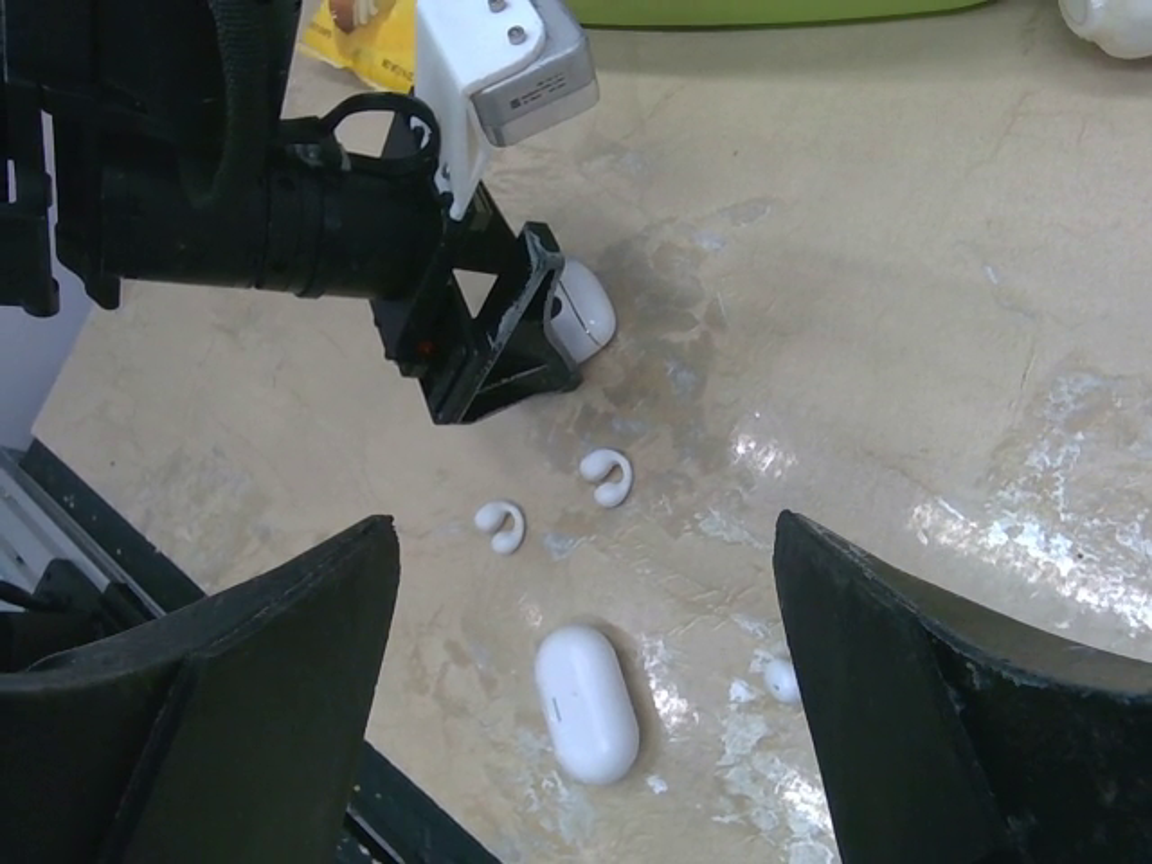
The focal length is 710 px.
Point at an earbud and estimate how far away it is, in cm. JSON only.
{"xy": [598, 463], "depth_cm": 33.7}
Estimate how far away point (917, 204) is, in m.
0.310
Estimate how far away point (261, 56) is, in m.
0.192
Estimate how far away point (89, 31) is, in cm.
18.1
